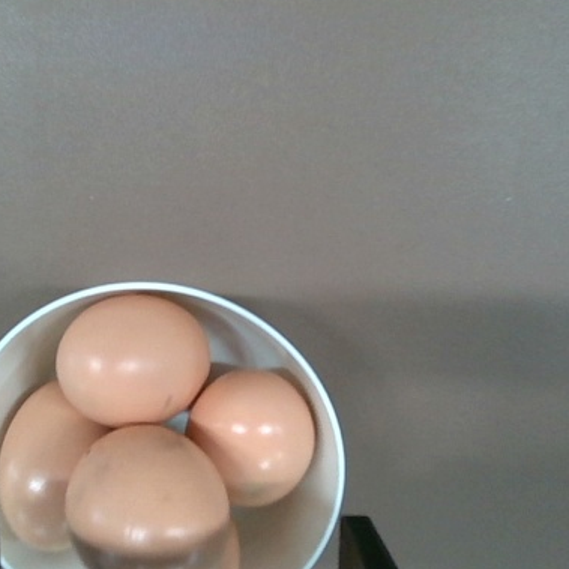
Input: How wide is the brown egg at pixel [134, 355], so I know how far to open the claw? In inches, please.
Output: 1.8 inches
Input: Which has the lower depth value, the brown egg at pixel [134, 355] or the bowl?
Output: The brown egg
